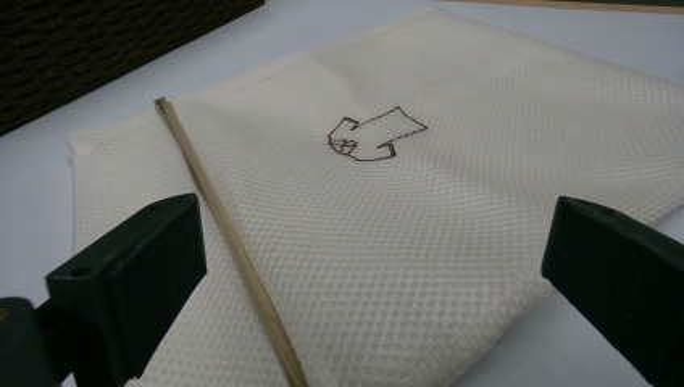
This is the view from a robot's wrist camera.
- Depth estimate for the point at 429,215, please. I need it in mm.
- The depth is 184 mm.
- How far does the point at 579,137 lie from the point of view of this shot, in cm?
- 21.7 cm or so.
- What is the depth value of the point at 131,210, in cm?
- About 21.8 cm from the camera.
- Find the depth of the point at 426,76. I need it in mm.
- Depth: 289 mm.
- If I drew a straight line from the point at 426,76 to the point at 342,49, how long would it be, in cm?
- Around 9.6 cm.
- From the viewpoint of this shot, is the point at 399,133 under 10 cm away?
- no
